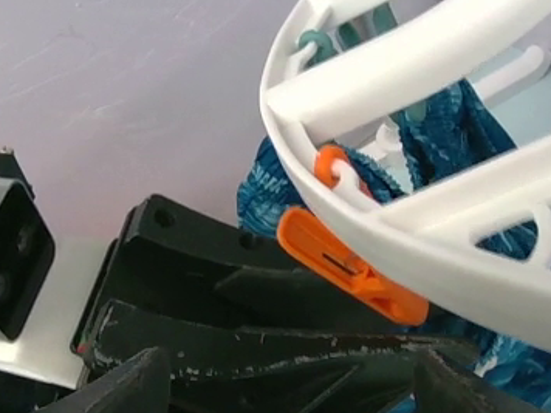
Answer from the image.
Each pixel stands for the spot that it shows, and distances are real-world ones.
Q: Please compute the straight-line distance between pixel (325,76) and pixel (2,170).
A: 11.1 centimetres
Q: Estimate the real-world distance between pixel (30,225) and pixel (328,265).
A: 10.4 centimetres
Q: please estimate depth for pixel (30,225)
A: 21.1 centimetres
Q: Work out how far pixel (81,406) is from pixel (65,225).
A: 65.7 centimetres
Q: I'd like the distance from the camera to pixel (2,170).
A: 20.5 centimetres
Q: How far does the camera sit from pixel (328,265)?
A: 19.3 centimetres
